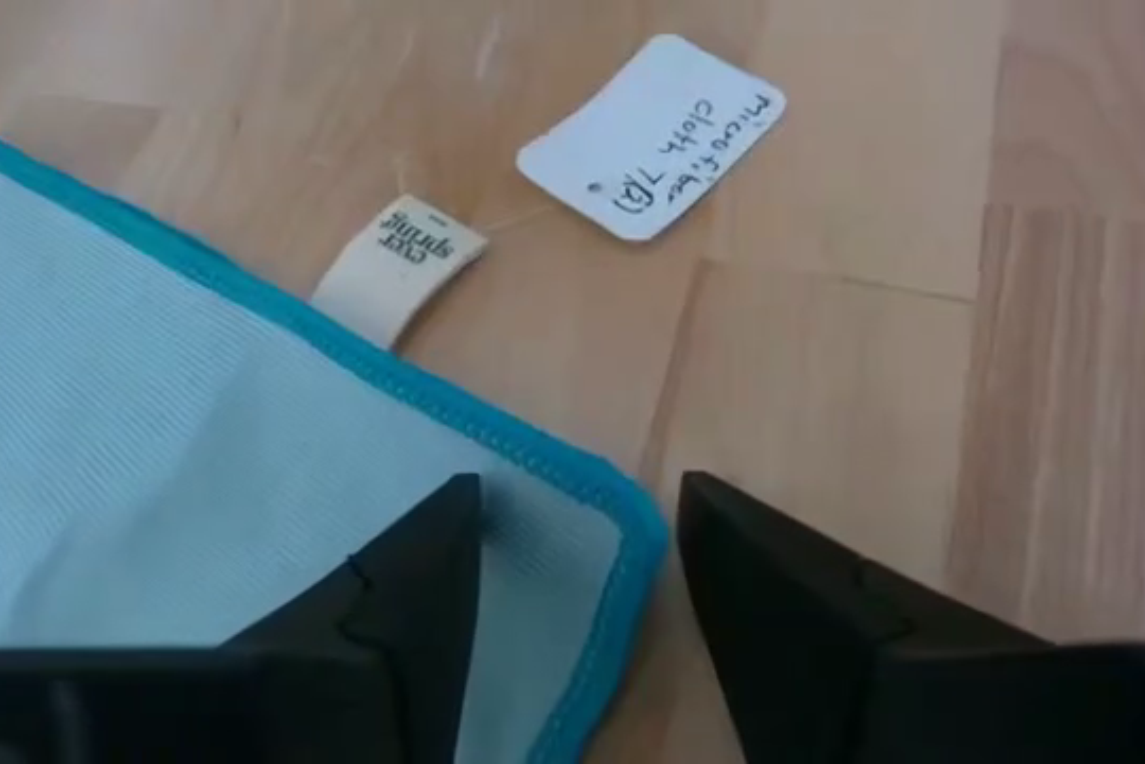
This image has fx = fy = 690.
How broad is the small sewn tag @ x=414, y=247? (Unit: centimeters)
2.9cm
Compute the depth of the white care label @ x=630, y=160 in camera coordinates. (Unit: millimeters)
132mm
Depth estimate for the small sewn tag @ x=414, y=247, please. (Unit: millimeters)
133mm
